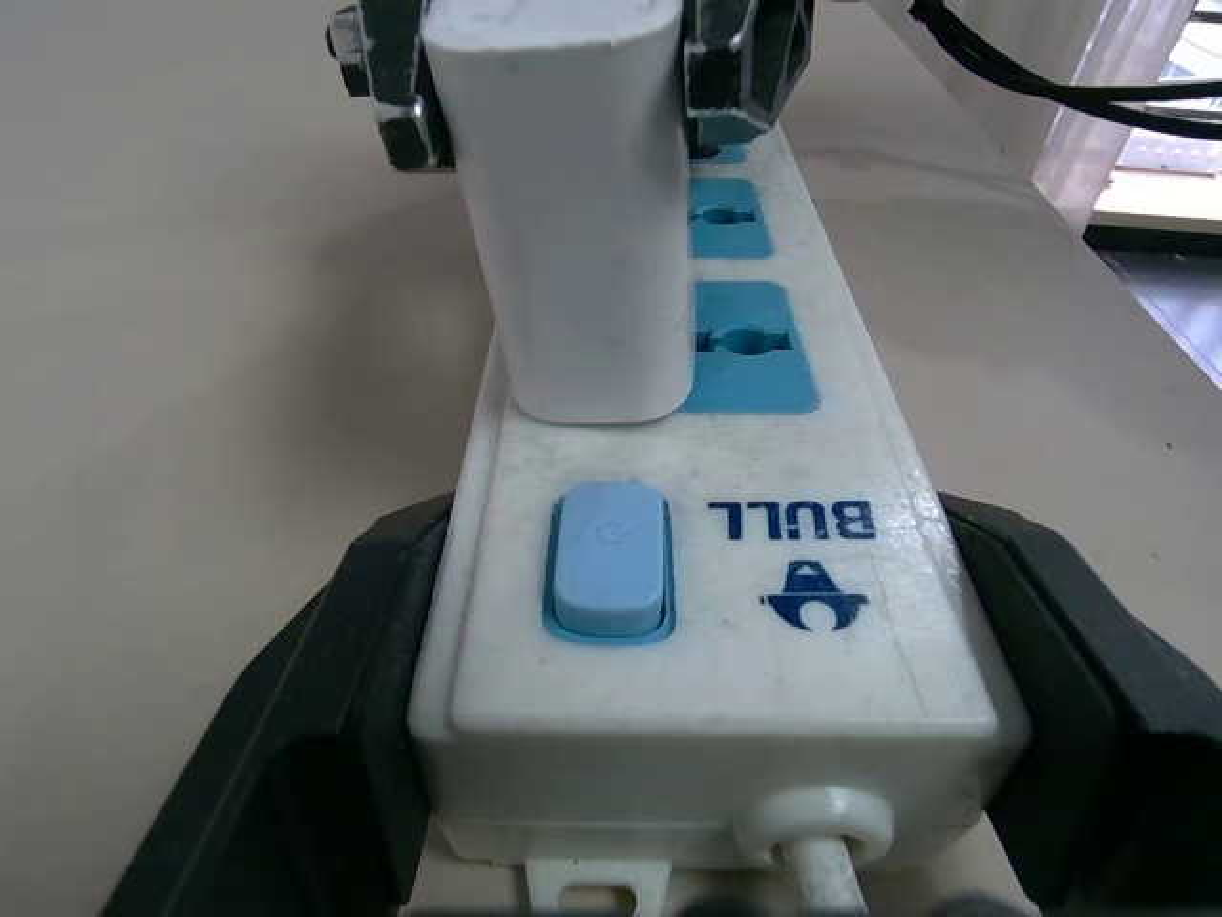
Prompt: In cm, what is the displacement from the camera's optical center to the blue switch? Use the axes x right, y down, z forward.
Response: (0.0, 1.1, 7.5)

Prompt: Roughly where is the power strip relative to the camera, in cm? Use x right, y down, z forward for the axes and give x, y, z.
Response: (2.0, 2.1, 6.9)

